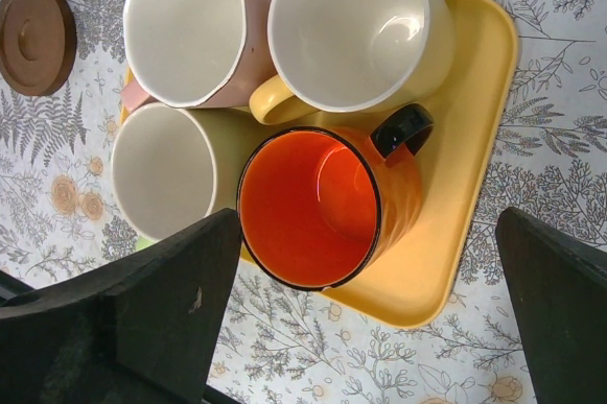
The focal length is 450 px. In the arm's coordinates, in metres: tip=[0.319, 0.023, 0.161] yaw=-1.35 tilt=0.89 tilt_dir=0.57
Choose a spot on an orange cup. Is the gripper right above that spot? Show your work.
Orange cup: at (331, 182)
Going straight down, the gripper lands at: (463, 177)
Error right in the picture ≈ -0.090 m
Error up in the picture ≈ -0.005 m
Picture right, in the arm's axes = (cos(yaw), sin(yaw)) = (cos(-1.35), sin(-1.35)) = (0.219, -0.976)
Picture up, in the arm's axes = (-sin(yaw), cos(yaw)) = (0.976, 0.219)
Move = error right * picture right + error up * picture up = -0.090 * (0.219, -0.976) + (-0.005) * (0.976, 0.219) = (-0.025, 0.087) m
Goal = tip + move = (0.319, 0.023) + (-0.025, 0.087) = (0.294, 0.110) m
Length of the move = sqrt((-0.025)^2 + 0.087^2) = 0.091 m
Lined up (within 0.02 m)? 0.091 >= 0.02, so no
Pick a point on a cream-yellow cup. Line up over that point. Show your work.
Cream-yellow cup: at (362, 41)
Going straight down, the gripper lands at: (463, 177)
Error right in the picture ≈ -0.061 m
Error up in the picture ≈ 0.088 m
Picture right, in the arm's axes = (cos(yaw), sin(yaw)) = (cos(-1.35), sin(-1.35)) = (0.219, -0.976)
Picture up, in the arm's axes = (-sin(yaw), cos(yaw)) = (0.976, 0.219)
Move = error right * picture right + error up * picture up = -0.061 * (0.219, -0.976) + 0.088 * (0.976, 0.219) = (0.073, 0.079) m
Goal = tip + move = (0.319, 0.023) + (0.073, 0.079) = (0.392, 0.102) m
Length of the move = sqrt(0.073^2 + 0.079^2) = 0.108 m
Lined up to begin with (within 0.02 m)? 0.108 >= 0.02, so no
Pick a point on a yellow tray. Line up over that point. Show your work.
Yellow tray: at (398, 291)
Going straight down, the gripper lands at: (463, 177)
Error right in the picture ≈ -0.044 m
Error up in the picture ≈ -0.081 m
Picture right, in the arm's axes = (cos(yaw), sin(yaw)) = (cos(-1.35), sin(-1.35)) = (0.219, -0.976)
Picture up, in the arm's axes = (-sin(yaw), cos(yaw)) = (0.976, 0.219)
Move = error right * picture right + error up * picture up = -0.044 * (0.219, -0.976) + (-0.081) * (0.976, 0.219) = (-0.089, 0.025) m
Goal = tip + move = (0.319, 0.023) + (-0.089, 0.025) = (0.230, 0.048) m
Length of the move = sqrt((-0.089)^2 + 0.025^2) = 0.092 m
Lined up to begin with (within 0.02 m)? 0.092 >= 0.02, so no
